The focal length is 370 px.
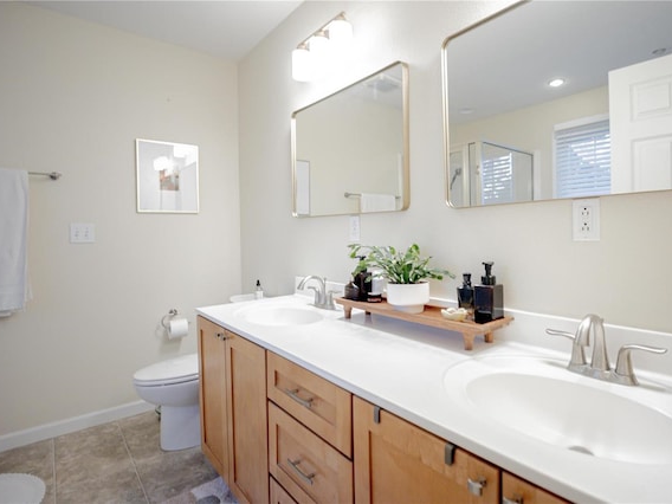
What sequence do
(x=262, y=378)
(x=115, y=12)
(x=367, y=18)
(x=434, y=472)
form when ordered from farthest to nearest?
(x=115, y=12), (x=367, y=18), (x=262, y=378), (x=434, y=472)

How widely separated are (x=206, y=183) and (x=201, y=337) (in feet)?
4.26

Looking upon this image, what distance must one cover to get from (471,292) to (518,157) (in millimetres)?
439

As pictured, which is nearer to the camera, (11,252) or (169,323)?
(11,252)

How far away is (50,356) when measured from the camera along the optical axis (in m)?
2.07

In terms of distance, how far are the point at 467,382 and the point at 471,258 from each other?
1.69 feet

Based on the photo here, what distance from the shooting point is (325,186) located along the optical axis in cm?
192

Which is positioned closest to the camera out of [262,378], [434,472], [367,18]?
[434,472]

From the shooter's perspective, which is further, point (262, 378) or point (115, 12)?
point (115, 12)

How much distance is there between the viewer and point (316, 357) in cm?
103

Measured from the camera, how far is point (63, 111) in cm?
208

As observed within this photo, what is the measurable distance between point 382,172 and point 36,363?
217 centimetres

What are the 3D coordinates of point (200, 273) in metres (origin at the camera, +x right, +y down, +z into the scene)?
(-0.97, 0.16, 2.60)

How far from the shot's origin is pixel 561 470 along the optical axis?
54 cm

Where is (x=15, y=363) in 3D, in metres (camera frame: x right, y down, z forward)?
(-1.76, 0.61, 1.97)

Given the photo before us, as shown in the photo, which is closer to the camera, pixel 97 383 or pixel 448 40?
pixel 448 40

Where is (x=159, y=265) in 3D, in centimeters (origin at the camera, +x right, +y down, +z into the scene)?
(-119, 9, 243)

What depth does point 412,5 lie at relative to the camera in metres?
1.43

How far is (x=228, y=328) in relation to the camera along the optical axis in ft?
4.68

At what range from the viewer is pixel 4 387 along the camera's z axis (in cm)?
194

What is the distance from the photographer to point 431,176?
139 centimetres

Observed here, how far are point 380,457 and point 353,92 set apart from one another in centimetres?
150

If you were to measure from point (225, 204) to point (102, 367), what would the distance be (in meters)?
1.32
